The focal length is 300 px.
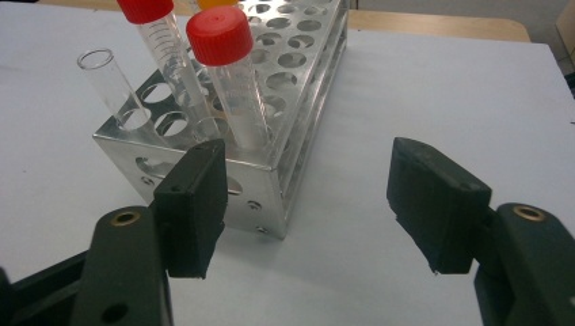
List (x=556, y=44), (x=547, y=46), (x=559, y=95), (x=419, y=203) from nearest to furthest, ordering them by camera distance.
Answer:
(x=419, y=203) < (x=559, y=95) < (x=547, y=46) < (x=556, y=44)

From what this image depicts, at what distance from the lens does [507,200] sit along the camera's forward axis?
0.198 m

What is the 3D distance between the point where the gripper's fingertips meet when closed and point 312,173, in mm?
111

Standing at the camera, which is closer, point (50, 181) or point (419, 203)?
point (419, 203)

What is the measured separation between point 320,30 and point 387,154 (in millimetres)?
105

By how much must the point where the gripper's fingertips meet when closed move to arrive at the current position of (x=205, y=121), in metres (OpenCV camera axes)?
(-0.051, -0.028, 0.041)

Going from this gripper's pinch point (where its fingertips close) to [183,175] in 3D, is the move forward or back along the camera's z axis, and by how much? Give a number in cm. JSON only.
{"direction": "back", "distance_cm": 3.3}

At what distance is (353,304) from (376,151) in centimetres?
11.8

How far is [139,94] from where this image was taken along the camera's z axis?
0.177 m

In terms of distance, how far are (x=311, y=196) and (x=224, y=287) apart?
82mm

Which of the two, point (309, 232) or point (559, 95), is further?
point (559, 95)

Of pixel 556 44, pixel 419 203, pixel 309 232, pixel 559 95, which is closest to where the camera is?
pixel 419 203

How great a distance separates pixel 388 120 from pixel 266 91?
13.2cm

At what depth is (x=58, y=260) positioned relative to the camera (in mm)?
190

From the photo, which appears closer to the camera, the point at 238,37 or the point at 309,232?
the point at 238,37

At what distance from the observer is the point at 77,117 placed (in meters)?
0.284

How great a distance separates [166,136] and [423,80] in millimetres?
248

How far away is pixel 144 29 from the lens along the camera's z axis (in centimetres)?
12.7

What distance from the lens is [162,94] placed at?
185 mm

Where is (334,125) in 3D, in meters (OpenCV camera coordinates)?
(0.041, -0.032, 0.254)

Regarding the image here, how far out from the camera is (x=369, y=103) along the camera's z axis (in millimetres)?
271

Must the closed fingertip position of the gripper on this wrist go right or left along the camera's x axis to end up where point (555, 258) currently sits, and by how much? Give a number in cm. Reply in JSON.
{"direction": "right", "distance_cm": 4.1}

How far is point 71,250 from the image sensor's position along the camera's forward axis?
7.62 inches

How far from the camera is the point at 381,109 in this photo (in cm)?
26.4

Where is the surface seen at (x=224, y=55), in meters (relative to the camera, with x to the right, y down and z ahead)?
(-0.021, -0.035, 0.097)

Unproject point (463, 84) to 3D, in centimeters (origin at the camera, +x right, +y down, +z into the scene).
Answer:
(16.8, -7.4, 27.9)

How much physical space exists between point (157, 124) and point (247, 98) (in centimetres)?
6.6
